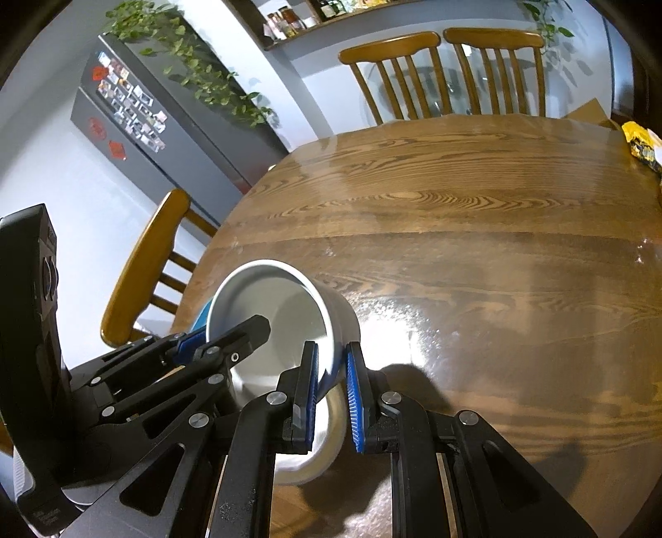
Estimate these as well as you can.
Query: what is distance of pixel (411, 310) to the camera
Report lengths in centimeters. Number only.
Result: 26.8
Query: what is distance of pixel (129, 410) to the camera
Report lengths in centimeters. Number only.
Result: 6.5
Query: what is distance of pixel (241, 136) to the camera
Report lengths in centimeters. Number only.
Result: 112.7
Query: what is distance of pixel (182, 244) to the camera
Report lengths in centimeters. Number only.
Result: 173.8
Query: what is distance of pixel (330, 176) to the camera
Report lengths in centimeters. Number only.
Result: 46.5
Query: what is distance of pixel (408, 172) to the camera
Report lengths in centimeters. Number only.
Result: 37.7
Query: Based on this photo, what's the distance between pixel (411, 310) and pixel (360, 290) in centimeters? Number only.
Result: 7.0
